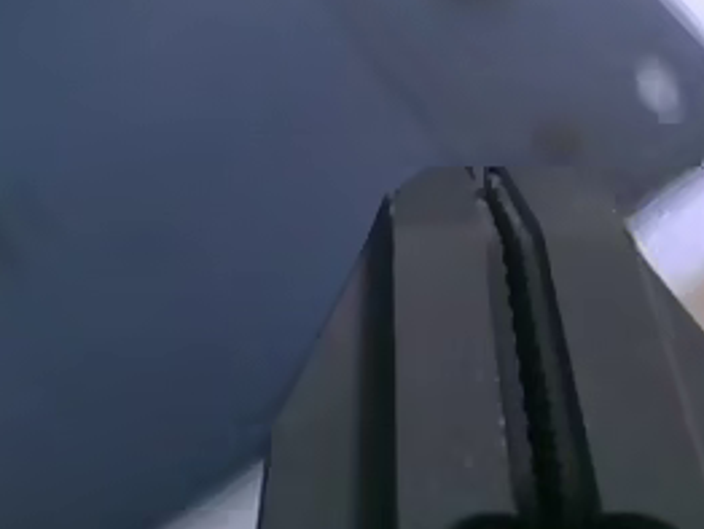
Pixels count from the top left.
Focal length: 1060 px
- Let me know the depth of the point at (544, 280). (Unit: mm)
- 72 millimeters.
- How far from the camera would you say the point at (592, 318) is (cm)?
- 6.9 centimeters.
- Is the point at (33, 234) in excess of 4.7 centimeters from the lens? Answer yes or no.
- Yes.
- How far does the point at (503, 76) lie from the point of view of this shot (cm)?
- 12.3 centimeters.
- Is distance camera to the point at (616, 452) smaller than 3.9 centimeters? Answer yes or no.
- No.
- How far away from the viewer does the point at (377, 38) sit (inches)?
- 4.8 inches.
